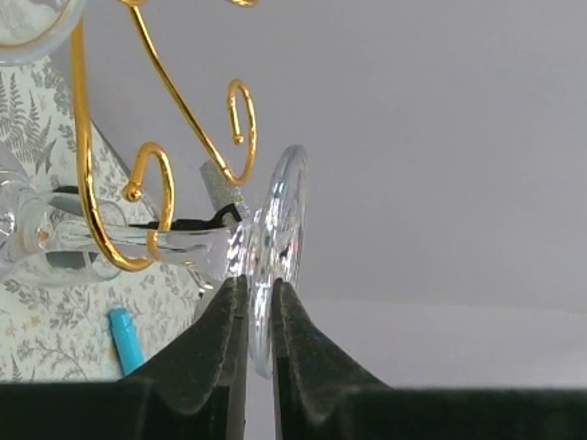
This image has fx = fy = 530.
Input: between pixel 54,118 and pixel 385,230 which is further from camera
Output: pixel 385,230
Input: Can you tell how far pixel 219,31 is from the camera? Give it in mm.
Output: 604 mm
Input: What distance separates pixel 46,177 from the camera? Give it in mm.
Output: 617 mm
